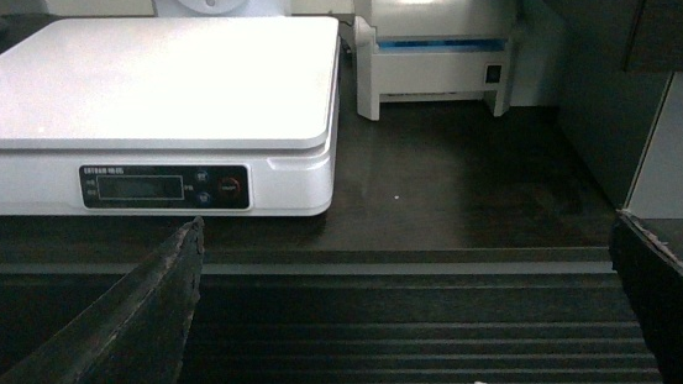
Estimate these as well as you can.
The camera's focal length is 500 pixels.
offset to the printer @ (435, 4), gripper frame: right by 0.063 metres / down by 0.078 metres / forward by 0.414 metres
